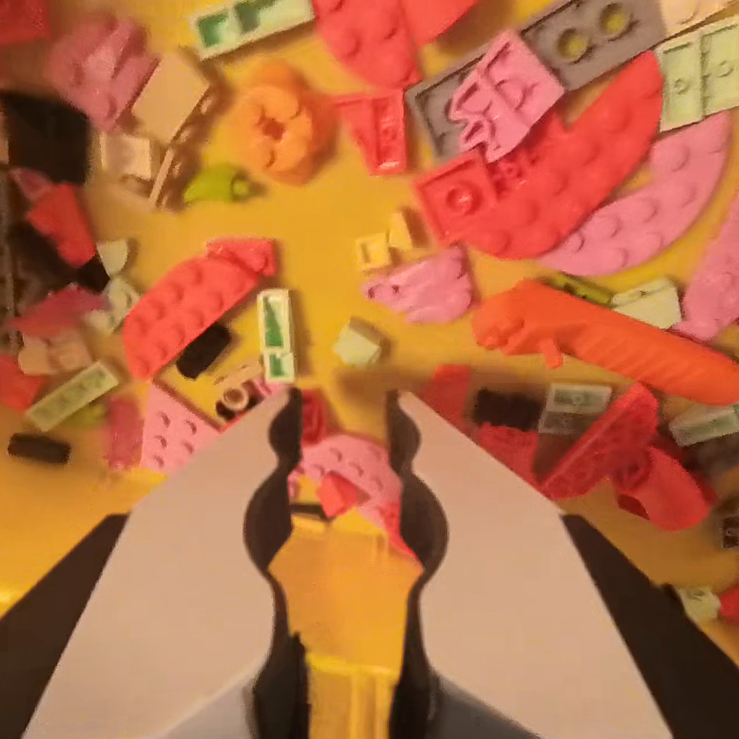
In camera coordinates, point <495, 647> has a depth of 0.070 m.
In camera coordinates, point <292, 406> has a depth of 0.126 m.
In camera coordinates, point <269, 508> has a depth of 0.097 m.
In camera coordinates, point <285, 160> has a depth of 0.139 m.
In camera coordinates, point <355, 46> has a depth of 0.134 m.
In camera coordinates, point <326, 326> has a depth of 0.165 m.
